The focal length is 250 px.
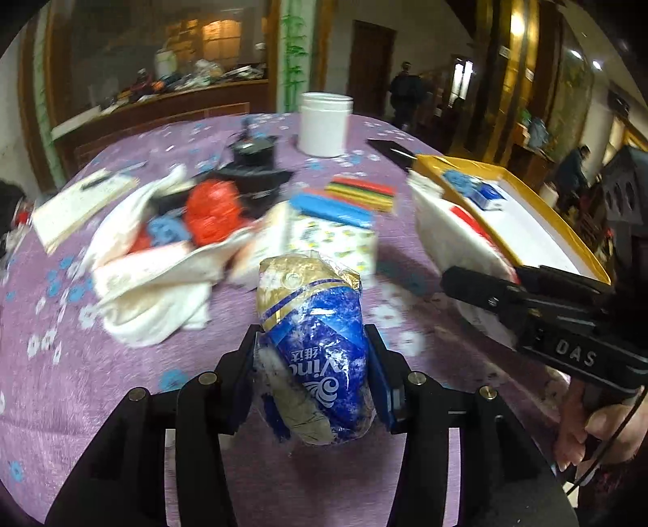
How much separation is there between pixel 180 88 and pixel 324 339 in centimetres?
125.3

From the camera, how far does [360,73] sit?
361.6 centimetres

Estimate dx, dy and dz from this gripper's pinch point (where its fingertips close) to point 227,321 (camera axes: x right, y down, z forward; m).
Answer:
(-0.058, 0.004, 0.033)

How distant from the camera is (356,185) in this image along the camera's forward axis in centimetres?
28.5

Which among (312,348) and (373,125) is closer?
(312,348)

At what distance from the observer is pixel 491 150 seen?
1.520m

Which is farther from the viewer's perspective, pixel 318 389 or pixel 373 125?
pixel 373 125

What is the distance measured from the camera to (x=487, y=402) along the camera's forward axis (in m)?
0.056

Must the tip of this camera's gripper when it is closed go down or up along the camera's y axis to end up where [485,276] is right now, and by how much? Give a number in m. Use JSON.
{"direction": "up", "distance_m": 0.029}

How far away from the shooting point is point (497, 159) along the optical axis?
63.23 inches

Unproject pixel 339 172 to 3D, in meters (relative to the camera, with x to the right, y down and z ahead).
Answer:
(0.042, -0.138, 0.348)

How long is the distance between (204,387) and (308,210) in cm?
19.1

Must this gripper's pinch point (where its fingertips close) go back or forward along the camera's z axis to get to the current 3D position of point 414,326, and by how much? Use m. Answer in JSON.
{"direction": "forward", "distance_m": 0.039}

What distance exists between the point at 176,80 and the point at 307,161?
1.080m

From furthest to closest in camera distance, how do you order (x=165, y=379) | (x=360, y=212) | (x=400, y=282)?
(x=360, y=212), (x=400, y=282), (x=165, y=379)

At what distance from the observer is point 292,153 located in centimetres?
39.6

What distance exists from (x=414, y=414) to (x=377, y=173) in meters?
0.361

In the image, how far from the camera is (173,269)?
0.123 metres

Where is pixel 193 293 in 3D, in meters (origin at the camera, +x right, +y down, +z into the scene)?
(-0.078, 0.018, 0.153)

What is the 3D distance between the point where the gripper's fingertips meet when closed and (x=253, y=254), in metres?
0.066

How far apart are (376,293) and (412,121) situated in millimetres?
3476

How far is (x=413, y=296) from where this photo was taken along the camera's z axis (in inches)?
7.49

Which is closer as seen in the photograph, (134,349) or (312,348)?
(312,348)

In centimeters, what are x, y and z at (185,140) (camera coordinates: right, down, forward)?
(-27.1, -27.3, 44.3)

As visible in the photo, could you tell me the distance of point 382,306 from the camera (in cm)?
18.2

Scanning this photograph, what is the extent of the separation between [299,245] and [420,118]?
11.906 ft

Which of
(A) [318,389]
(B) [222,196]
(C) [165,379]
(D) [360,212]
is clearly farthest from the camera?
(D) [360,212]
